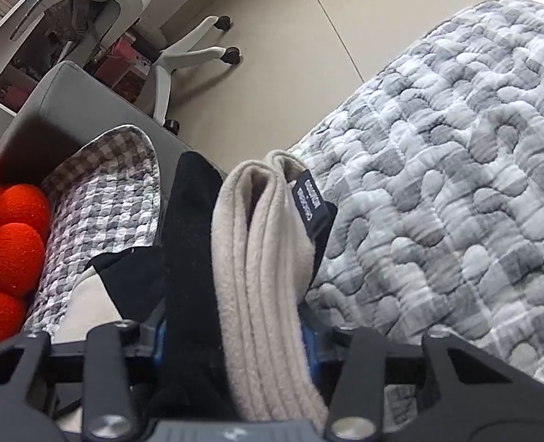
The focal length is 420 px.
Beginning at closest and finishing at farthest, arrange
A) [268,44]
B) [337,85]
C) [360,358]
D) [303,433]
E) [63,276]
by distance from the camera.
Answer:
1. [303,433]
2. [360,358]
3. [63,276]
4. [337,85]
5. [268,44]

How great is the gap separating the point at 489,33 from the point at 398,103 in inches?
3.31

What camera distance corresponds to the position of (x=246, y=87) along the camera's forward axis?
127.7 centimetres

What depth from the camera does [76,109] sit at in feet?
2.197

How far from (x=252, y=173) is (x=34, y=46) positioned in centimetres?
201.5

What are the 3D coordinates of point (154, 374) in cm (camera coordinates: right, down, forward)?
(-2.7, 3.7, 9.2)

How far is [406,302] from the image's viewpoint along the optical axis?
18.7 centimetres

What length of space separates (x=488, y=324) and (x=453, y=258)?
0.037 metres

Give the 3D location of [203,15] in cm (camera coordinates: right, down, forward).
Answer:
(-32.7, -102.6, 188.8)

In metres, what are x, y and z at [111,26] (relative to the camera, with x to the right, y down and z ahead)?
(-0.497, -0.614, 1.140)

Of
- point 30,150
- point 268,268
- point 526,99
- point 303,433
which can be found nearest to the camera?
point 303,433

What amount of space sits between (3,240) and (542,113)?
2.214ft

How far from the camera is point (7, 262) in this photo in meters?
0.539

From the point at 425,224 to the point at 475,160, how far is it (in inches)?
1.69

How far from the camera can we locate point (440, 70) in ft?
0.790

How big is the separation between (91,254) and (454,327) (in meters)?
0.509

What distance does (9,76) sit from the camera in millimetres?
1401

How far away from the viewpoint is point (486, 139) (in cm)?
19.3

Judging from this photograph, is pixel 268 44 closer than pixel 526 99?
No

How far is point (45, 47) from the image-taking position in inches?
65.09

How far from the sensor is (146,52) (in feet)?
5.087

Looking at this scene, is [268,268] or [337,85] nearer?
[268,268]
